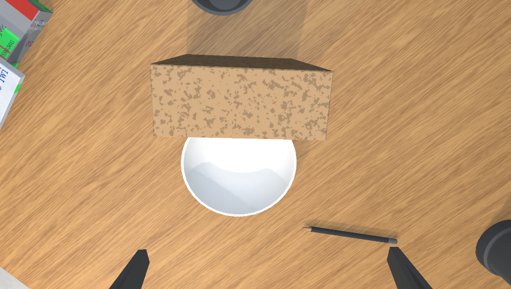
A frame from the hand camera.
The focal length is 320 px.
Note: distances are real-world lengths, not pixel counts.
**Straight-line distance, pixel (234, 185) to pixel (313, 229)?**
roughly 13.2 centimeters

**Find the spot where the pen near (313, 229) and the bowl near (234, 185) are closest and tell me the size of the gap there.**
roughly 7.3 centimeters

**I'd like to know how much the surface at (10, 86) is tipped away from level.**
roughly 18°

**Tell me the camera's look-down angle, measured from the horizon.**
roughly 72°

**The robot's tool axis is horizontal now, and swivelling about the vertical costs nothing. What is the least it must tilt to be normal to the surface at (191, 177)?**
roughly 38°

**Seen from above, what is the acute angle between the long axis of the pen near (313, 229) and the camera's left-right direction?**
roughly 12°

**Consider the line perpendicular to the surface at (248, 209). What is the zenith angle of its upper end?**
roughly 56°

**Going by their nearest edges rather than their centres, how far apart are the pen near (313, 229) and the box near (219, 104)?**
roughly 18.6 centimeters

